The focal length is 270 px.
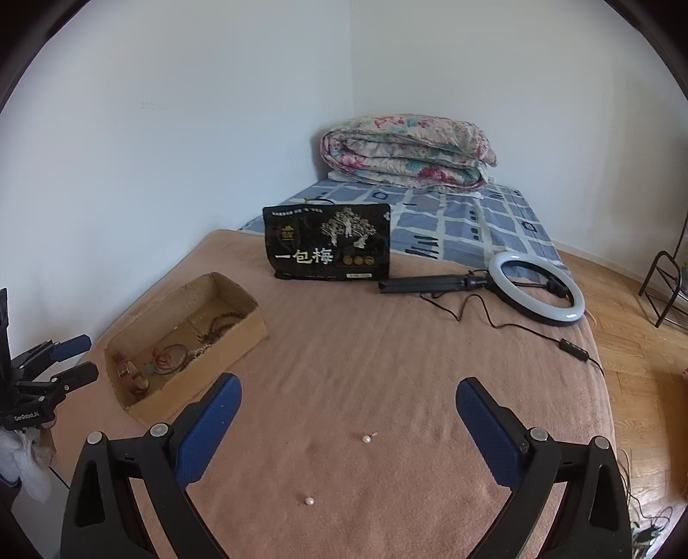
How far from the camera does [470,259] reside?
593mm

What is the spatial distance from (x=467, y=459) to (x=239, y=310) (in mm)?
417

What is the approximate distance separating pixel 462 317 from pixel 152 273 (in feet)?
2.315

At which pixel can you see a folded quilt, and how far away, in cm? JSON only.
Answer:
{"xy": [409, 151], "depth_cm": 95.3}

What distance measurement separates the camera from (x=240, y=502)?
210 mm

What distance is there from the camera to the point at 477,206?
0.893 meters

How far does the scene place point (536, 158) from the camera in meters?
1.043

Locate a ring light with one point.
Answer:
[538, 293]

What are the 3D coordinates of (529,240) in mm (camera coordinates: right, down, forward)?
(599, -189, 699)

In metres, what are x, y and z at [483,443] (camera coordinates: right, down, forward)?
(0.050, 0.052, 0.076)

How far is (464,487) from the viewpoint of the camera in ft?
0.707

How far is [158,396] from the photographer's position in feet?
0.847

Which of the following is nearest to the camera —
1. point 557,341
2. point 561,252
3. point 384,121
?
point 557,341

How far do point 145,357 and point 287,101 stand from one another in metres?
0.978

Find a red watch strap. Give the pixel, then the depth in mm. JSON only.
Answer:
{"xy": [129, 372], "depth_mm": 276}

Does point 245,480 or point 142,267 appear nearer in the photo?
point 245,480

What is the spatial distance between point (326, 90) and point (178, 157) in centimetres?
88.1

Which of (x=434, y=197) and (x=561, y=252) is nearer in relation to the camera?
(x=434, y=197)

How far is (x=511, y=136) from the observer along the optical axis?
3.404 feet

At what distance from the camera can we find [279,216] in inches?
18.34
